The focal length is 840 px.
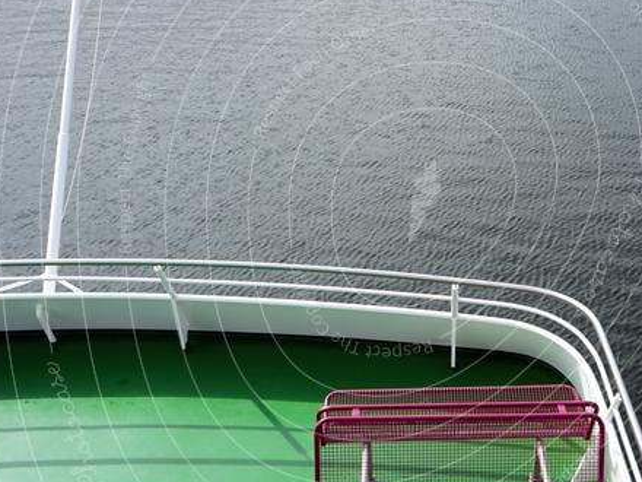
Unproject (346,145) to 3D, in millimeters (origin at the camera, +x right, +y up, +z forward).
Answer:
(587, 2148, 19058)

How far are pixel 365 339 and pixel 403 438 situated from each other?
2.53 meters

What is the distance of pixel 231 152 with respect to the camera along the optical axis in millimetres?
19196

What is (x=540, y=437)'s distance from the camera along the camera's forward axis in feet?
22.6

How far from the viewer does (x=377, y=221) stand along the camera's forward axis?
55.7 ft

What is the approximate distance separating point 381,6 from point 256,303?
622 inches

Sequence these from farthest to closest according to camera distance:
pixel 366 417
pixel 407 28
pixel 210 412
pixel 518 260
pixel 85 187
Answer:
pixel 407 28 → pixel 85 187 → pixel 518 260 → pixel 210 412 → pixel 366 417

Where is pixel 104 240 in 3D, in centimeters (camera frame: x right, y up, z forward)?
(-415, 1, 1696)

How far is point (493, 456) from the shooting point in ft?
25.0

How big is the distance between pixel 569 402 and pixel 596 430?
99 cm

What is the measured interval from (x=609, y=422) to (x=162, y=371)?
4.59m

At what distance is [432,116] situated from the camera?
19862 mm

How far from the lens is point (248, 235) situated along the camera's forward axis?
665 inches

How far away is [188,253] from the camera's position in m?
16.5

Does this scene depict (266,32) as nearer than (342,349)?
No

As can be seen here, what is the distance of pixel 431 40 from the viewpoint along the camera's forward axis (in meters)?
21.9

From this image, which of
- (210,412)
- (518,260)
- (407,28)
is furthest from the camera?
(407,28)

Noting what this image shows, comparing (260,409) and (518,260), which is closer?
(260,409)

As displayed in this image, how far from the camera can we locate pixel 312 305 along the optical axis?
8862 mm

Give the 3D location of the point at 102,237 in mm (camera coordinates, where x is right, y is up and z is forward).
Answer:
(-4193, 68, 17024)

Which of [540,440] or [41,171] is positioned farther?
[41,171]

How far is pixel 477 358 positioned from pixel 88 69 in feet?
53.3

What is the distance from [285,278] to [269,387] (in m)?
7.23
